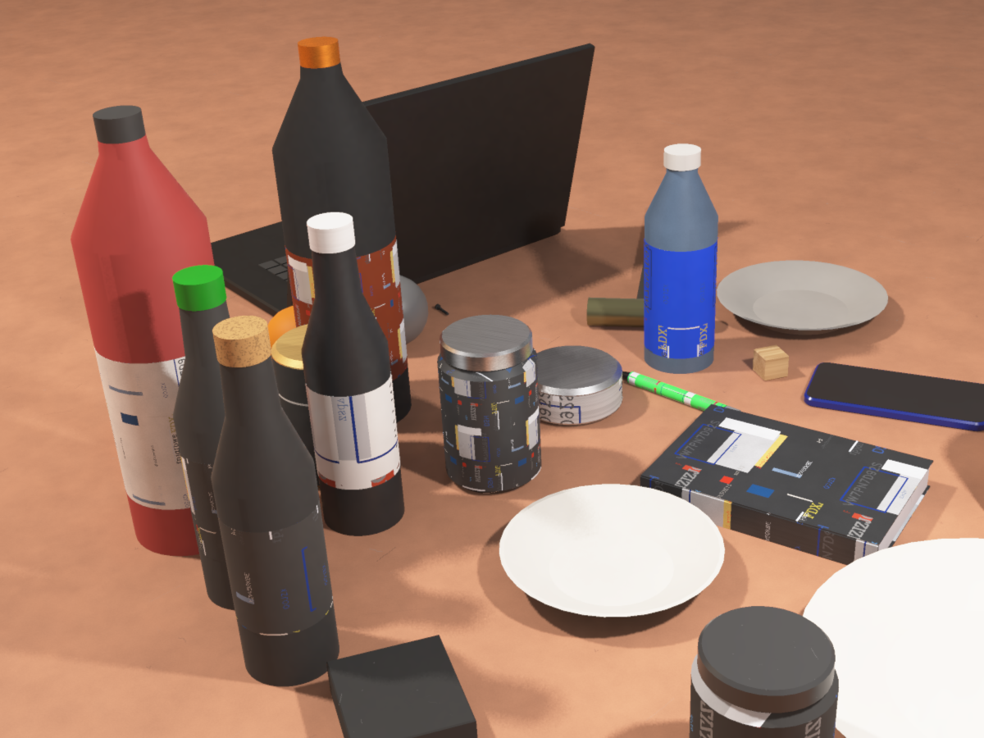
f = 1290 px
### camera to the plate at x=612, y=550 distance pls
889 mm

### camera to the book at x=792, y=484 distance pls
916 mm

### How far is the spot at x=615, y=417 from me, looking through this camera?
1057 mm

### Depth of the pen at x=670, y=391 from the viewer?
1074 mm

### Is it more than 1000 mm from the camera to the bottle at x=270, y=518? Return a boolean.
false

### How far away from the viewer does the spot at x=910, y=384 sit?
1064 mm

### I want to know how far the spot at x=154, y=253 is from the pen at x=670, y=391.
455 mm

